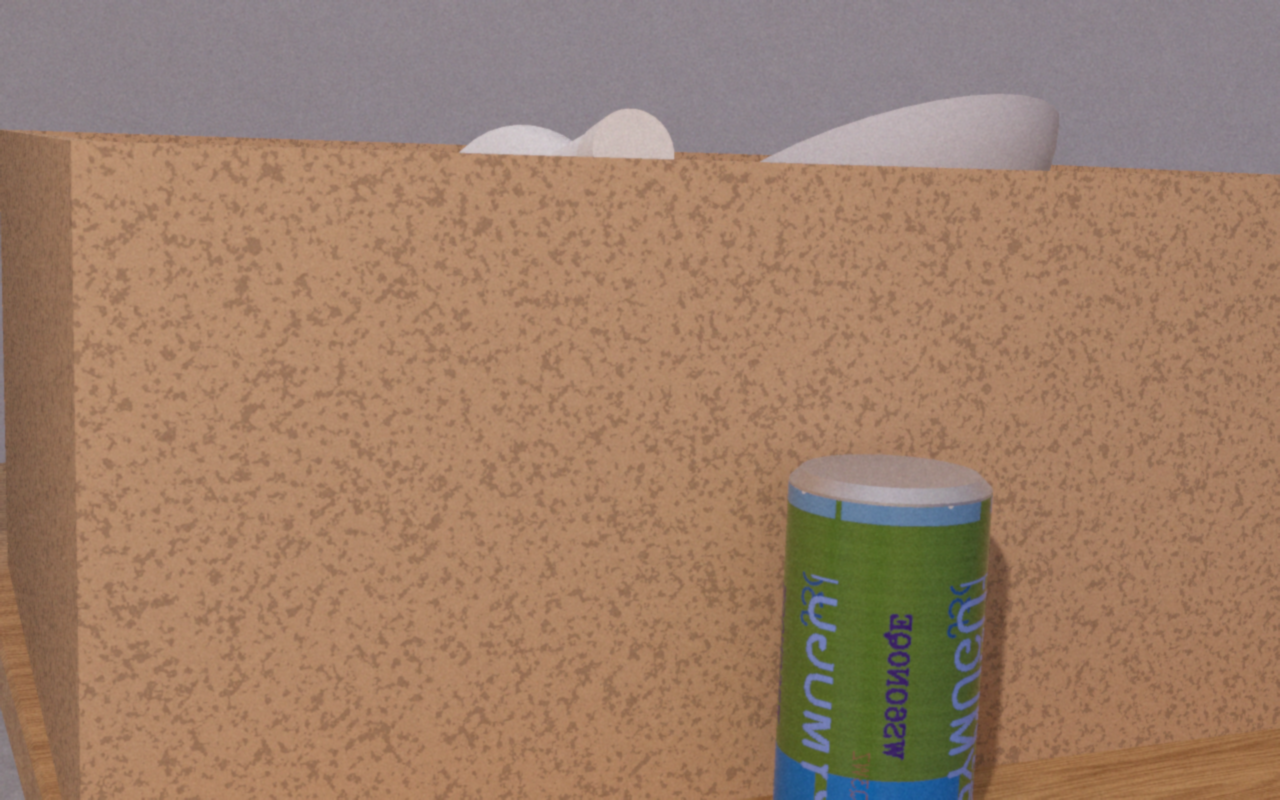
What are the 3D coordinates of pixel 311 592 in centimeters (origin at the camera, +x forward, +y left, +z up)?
(52.3, 10.1, -5.9)

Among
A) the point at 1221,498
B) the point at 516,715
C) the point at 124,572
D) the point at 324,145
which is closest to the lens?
the point at 124,572

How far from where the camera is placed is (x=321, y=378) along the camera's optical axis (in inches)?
20.23

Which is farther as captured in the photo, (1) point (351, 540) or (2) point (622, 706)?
(2) point (622, 706)

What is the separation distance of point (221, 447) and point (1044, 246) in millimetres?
296

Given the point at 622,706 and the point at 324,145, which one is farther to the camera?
the point at 324,145

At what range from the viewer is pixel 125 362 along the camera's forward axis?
0.49m

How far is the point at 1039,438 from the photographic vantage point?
0.62m

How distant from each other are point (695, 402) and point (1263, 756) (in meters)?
0.28

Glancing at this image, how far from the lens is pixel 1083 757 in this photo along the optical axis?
2.127 feet

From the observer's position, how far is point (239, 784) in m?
0.52

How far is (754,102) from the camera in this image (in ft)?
10.66

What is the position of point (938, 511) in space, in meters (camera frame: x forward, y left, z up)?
(0.527, -0.092, -0.034)

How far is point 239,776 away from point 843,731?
188 millimetres

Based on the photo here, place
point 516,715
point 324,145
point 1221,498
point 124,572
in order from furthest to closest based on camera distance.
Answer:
point 324,145 → point 1221,498 → point 516,715 → point 124,572

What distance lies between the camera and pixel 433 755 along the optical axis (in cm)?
54.7

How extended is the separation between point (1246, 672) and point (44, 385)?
1.544 ft

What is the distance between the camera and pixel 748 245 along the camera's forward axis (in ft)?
1.85

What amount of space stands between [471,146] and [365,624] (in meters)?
0.23

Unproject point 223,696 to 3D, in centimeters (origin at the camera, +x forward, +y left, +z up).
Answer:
(51.7, 12.6, -9.0)

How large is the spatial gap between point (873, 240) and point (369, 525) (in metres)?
0.20

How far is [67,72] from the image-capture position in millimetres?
3541
